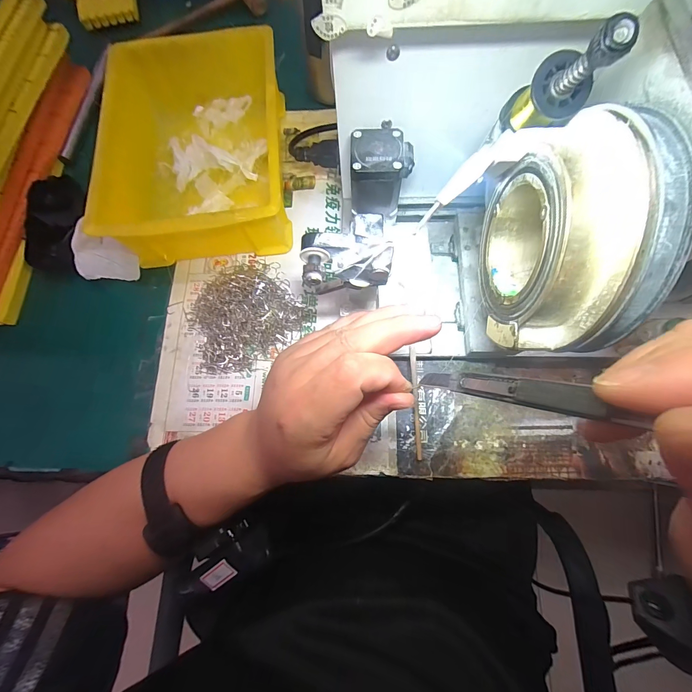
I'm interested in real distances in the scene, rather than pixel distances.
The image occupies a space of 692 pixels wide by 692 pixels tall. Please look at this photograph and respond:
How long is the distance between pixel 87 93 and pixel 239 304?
37.5 cm

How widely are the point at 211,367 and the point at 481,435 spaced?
10.61 inches

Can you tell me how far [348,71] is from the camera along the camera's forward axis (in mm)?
216

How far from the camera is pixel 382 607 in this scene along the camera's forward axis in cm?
26.1

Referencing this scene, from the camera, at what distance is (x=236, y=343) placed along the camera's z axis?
312 millimetres

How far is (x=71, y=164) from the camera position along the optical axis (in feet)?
1.275

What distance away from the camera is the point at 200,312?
0.328 meters

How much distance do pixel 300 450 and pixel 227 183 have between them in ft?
1.043

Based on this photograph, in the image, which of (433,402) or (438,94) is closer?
(438,94)

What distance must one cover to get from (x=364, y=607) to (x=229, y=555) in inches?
4.81

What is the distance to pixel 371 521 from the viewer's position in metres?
0.414

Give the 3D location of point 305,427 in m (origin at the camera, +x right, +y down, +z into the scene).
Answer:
(-0.021, 0.042, 0.160)

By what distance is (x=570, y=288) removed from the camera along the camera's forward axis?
14.2 centimetres

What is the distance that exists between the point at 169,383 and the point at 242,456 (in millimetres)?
152

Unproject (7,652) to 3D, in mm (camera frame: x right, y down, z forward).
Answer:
(-208, 189, 192)

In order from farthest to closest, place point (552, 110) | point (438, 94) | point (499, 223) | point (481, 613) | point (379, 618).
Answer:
point (481, 613), point (379, 618), point (438, 94), point (499, 223), point (552, 110)

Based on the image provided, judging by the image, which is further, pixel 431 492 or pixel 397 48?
pixel 431 492

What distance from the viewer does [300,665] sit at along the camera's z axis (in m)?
0.216

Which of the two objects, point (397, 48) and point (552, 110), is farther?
point (397, 48)

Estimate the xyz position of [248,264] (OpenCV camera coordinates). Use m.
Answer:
(-0.108, -0.089, 0.344)

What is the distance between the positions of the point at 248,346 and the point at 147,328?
0.114m

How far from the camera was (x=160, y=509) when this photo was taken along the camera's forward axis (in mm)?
227

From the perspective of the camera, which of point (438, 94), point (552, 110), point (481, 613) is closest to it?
point (552, 110)
